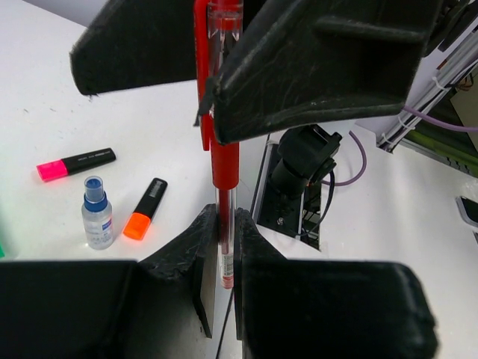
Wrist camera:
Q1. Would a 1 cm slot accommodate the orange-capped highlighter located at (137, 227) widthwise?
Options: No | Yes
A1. No

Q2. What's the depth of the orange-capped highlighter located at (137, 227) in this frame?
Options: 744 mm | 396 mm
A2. 396 mm

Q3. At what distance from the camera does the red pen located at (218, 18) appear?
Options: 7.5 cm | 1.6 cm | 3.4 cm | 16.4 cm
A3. 7.5 cm

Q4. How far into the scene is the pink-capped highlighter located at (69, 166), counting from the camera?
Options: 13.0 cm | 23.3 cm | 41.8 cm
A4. 41.8 cm

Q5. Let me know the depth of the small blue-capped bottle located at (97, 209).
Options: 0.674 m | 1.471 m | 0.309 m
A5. 0.309 m

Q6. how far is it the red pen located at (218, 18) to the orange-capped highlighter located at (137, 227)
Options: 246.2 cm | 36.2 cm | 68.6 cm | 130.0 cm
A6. 36.2 cm

